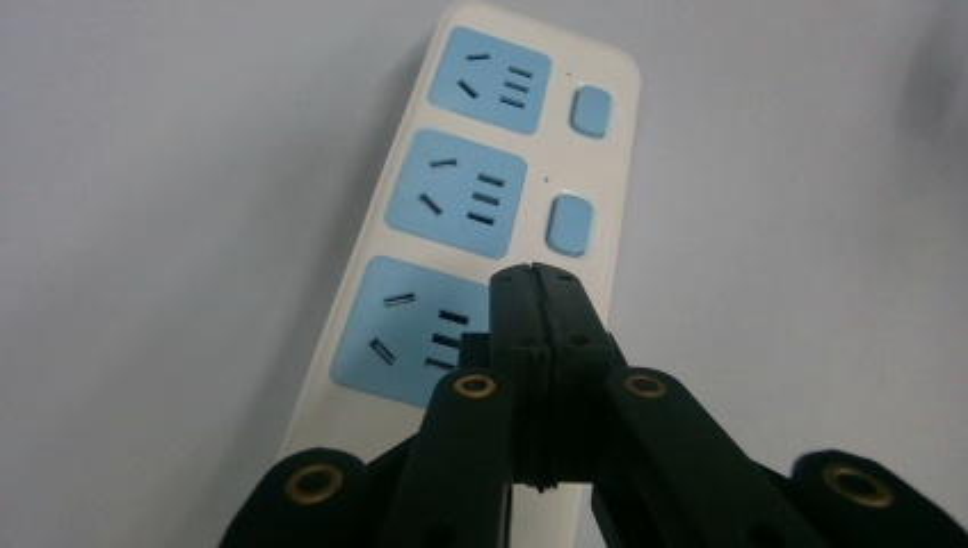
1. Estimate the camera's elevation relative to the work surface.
15.2 centimetres
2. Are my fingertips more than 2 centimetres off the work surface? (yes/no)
yes
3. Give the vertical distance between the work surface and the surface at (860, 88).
0.0 centimetres
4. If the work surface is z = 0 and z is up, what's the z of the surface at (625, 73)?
2.8 centimetres
